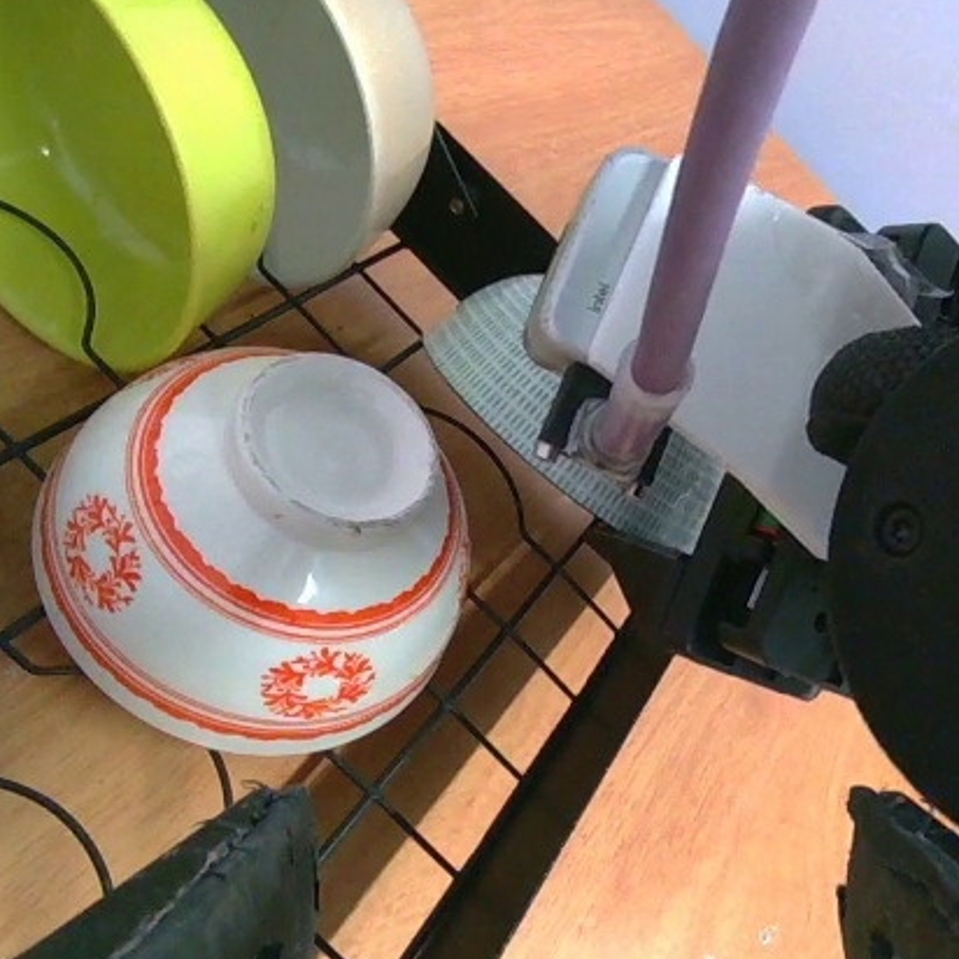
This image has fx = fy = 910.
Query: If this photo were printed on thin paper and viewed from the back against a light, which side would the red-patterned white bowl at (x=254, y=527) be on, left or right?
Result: right
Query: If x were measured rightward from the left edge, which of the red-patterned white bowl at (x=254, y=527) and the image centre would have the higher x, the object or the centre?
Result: the centre
